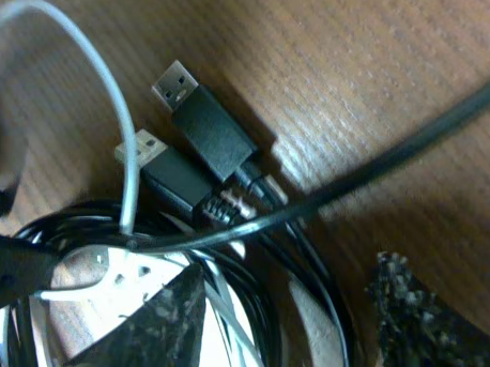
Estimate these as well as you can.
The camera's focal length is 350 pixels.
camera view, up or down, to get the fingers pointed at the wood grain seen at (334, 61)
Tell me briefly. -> Looks like up.
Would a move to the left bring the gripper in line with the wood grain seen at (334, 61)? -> No.
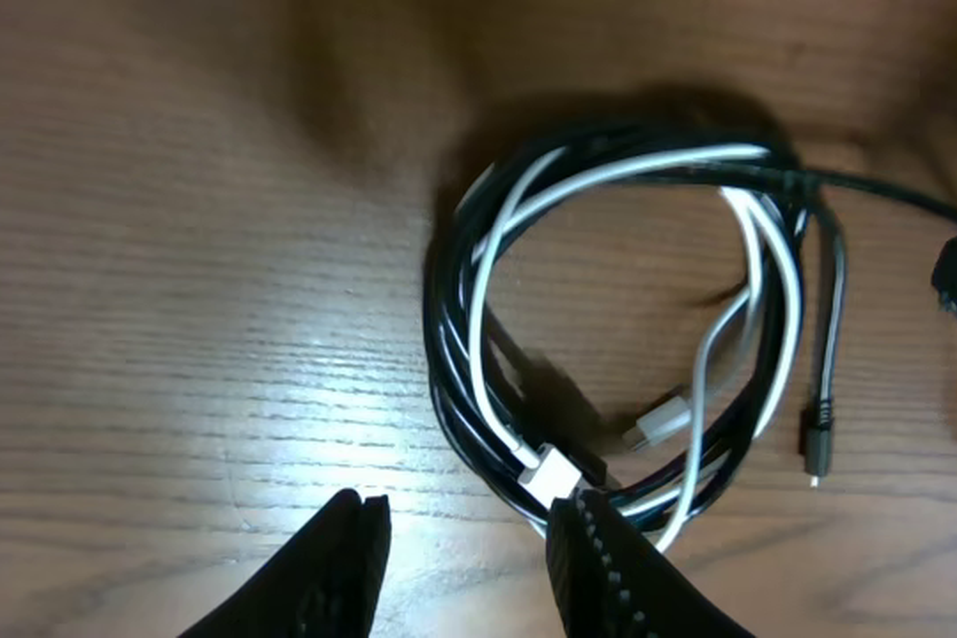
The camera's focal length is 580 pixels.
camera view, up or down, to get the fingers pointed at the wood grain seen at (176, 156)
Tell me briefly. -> Looks like up.
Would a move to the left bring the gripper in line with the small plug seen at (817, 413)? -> No.
